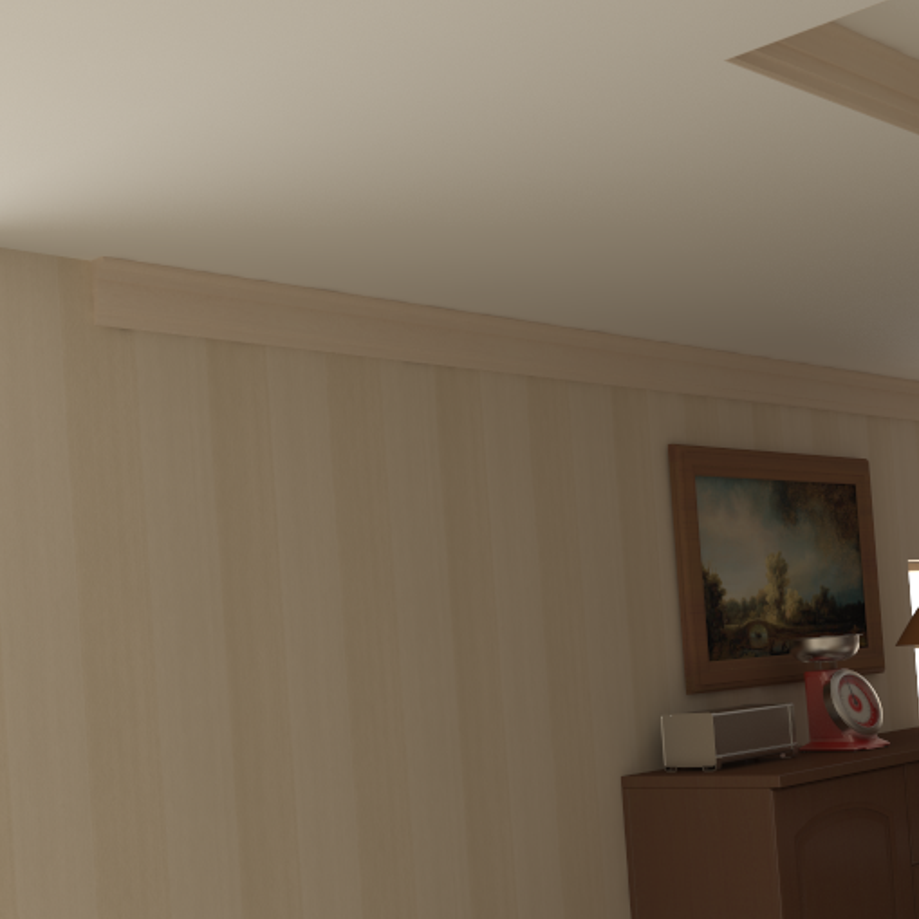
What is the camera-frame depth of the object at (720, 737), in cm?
425.7
